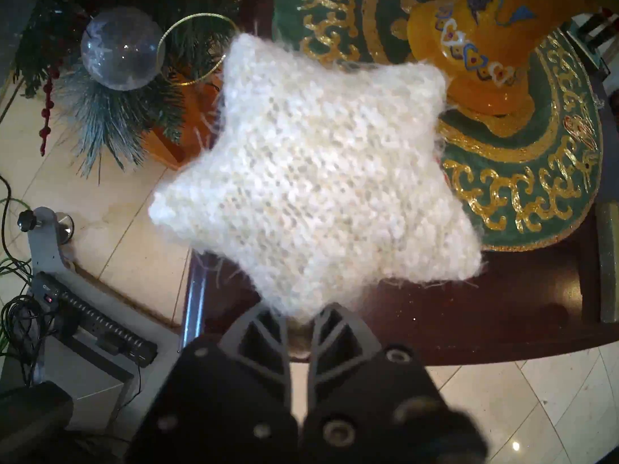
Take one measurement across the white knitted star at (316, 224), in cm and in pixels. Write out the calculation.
Physical size: about 8.3 cm
Opposite edges: (300, 320), (343, 69)
Apparent size = sqrt((343 - 300)^2 + (320 - 69)^2) = 255 px
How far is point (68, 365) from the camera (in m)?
0.542
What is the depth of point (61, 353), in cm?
55.5
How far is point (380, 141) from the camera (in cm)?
7.8
